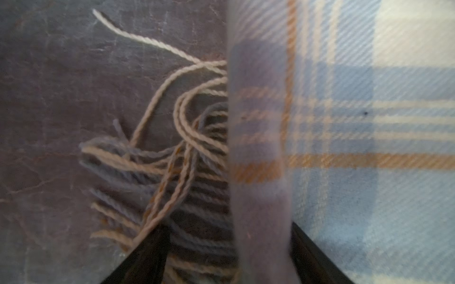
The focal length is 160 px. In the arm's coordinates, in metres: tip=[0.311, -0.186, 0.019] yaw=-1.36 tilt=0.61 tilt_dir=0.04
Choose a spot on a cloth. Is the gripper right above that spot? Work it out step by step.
Cloth: at (386, 120)
Going straight down, the gripper lands at: (224, 226)
Gap right in the picture ≈ 0.080 m
Gap up in the picture ≈ 0.057 m
Picture right, in the arm's axes = (cos(yaw), sin(yaw)) = (cos(-1.36), sin(-1.36)) = (0.209, -0.978)
Picture up, in the arm's axes = (-sin(yaw), cos(yaw)) = (0.978, 0.209)
Move = gap right * picture right + gap up * picture up = 0.080 * (0.209, -0.978) + 0.057 * (0.978, 0.209) = (0.072, -0.066) m
Goal = tip + move = (0.311, -0.186) + (0.072, -0.066) = (0.383, -0.252) m
Distance to move = sqrt(0.072^2 + (-0.066)^2) = 0.098 m
Lined up (within 0.02 m)? 0.098 >= 0.02, so no
